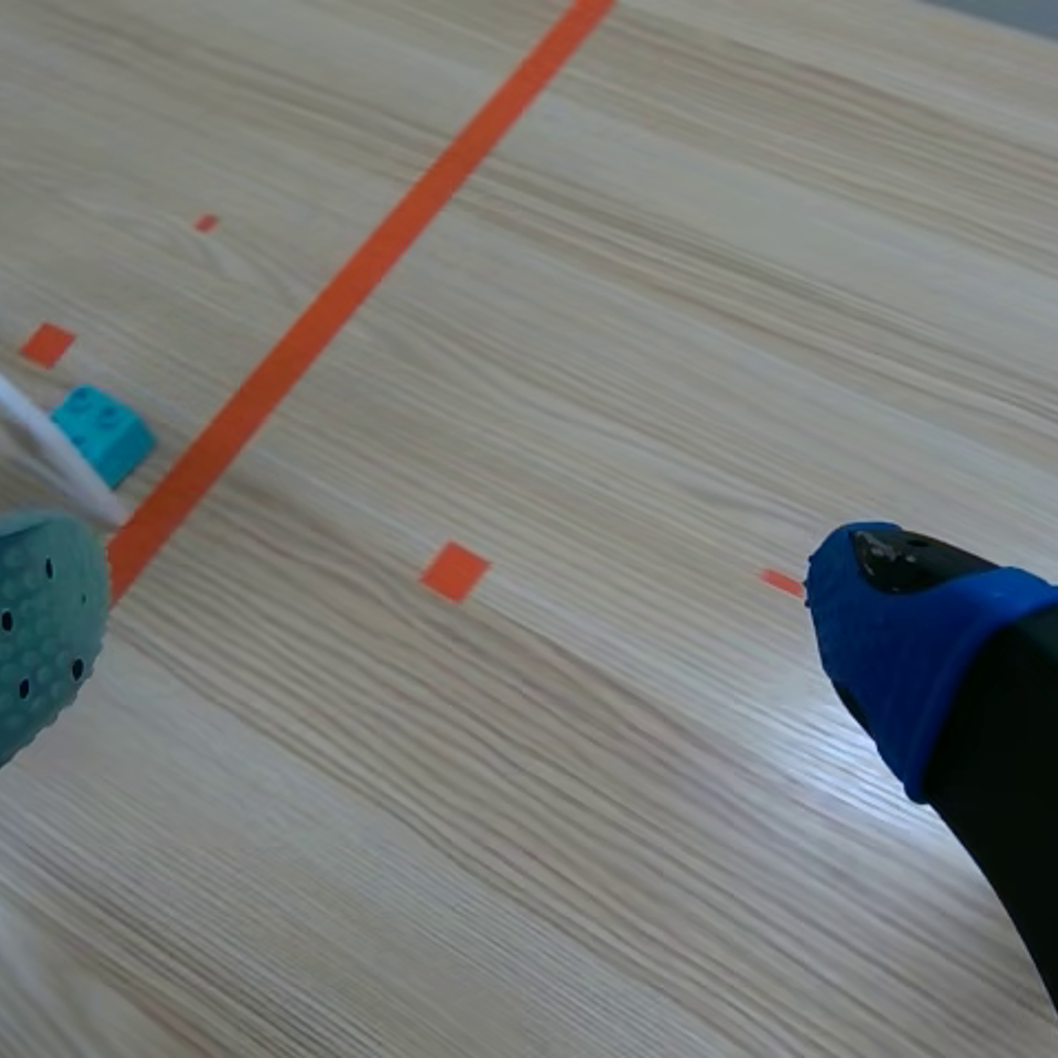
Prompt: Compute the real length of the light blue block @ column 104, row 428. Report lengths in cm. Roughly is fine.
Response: approximately 4 centimeters

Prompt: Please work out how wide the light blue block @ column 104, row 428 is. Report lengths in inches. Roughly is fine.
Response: approximately 1 inch

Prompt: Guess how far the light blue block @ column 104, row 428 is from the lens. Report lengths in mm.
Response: approximately 337 millimeters

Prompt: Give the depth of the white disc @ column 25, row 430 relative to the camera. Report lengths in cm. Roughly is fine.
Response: approximately 34 centimeters

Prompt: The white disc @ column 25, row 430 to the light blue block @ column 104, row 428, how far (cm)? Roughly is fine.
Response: approximately 4 centimeters

